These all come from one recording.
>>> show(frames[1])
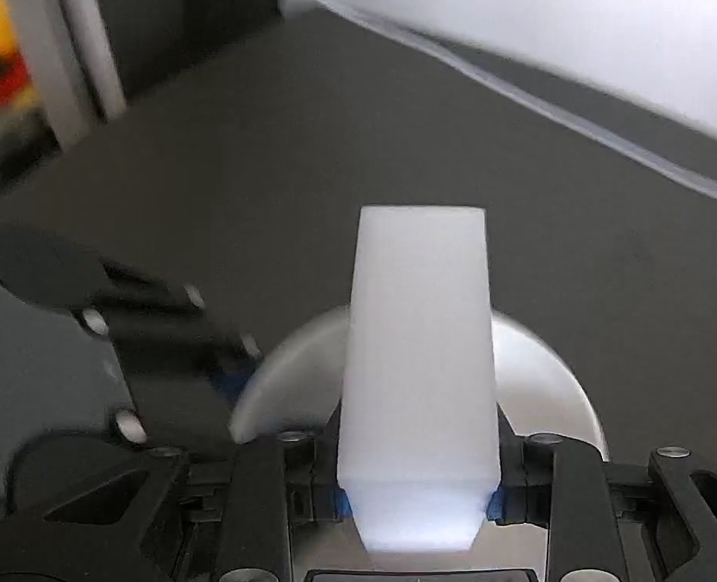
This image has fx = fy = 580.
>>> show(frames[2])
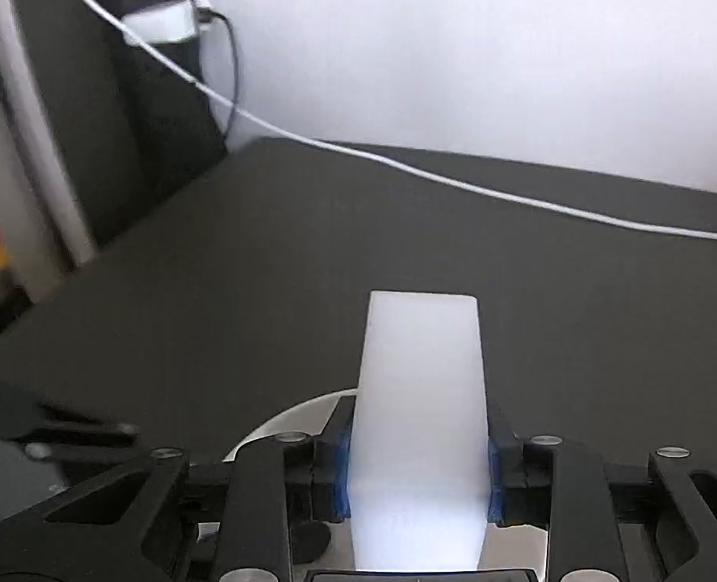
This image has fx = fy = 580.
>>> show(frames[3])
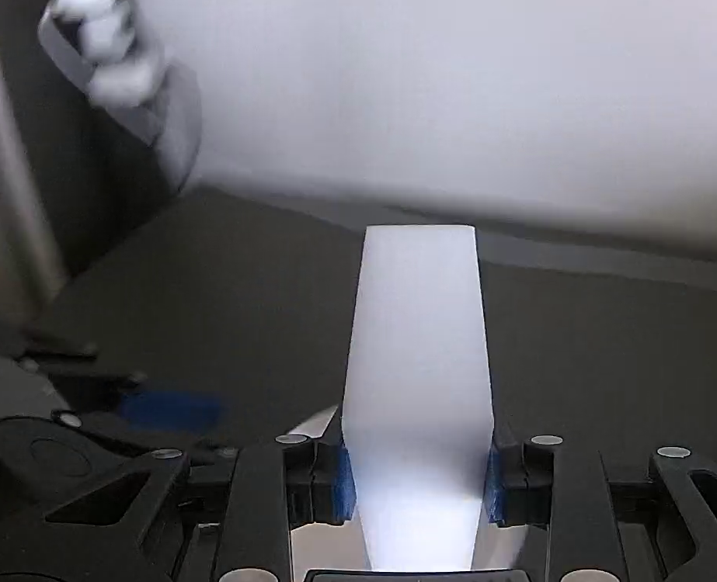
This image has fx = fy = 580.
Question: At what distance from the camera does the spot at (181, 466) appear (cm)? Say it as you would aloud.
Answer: nine centimetres

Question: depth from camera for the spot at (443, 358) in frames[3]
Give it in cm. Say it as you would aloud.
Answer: eleven centimetres

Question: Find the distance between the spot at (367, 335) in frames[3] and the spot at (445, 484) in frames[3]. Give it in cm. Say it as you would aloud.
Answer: three centimetres

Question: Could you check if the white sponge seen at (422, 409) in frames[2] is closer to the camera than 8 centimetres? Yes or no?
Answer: no

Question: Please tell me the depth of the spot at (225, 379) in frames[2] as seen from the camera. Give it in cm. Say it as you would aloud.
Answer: thirty-one centimetres

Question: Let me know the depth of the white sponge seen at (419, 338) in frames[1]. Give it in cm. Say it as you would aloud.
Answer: eleven centimetres

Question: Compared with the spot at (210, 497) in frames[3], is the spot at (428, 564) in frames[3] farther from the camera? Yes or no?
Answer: yes

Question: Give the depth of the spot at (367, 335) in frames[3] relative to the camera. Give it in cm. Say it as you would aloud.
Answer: twelve centimetres

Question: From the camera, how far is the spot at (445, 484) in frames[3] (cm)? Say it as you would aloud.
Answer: eleven centimetres

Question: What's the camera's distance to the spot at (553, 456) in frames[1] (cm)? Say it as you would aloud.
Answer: nine centimetres

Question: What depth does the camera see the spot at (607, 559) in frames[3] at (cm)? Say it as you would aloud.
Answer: six centimetres

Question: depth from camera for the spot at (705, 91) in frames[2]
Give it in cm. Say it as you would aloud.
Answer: thirty-two centimetres

